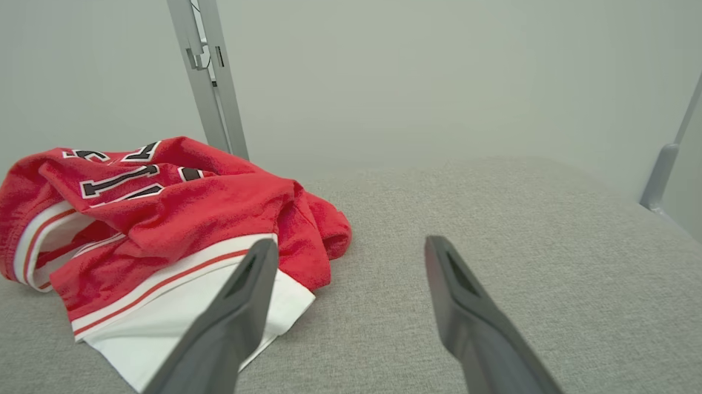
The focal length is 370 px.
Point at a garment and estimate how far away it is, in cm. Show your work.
Pixel: (174, 205)
Edges: (75, 340), (229, 154)
Apparent span = √((229 − 75)² + (340 − 154)²) = 241 px
Real span ≈ 18.1 cm
Depth = focal length × real span / apparent span = 370 × 18.1 / 241 = 27.8 cm
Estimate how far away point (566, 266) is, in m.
0.30
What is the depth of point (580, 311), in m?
0.26
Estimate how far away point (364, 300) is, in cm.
27.8
